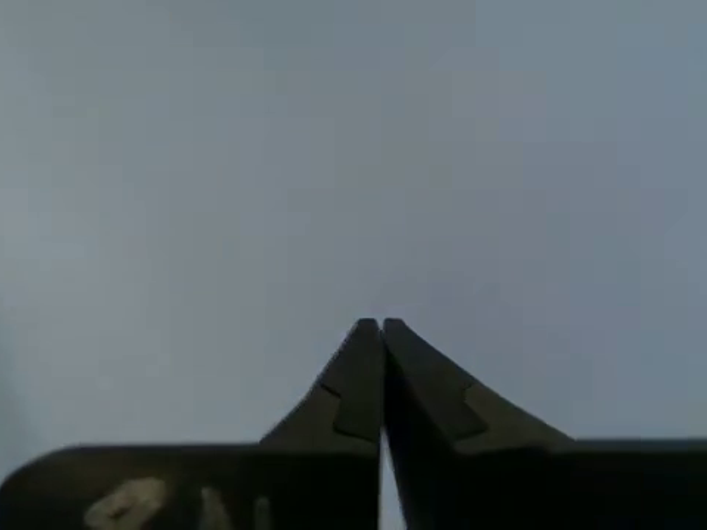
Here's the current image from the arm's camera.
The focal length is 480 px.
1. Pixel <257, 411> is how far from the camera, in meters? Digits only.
0.167
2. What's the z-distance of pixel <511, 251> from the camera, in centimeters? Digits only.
14.9
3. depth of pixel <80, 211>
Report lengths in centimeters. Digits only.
18.0
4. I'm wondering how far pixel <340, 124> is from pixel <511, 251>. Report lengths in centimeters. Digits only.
6.9
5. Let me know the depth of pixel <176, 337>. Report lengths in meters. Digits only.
0.173
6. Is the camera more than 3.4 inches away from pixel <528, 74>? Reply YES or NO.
YES.
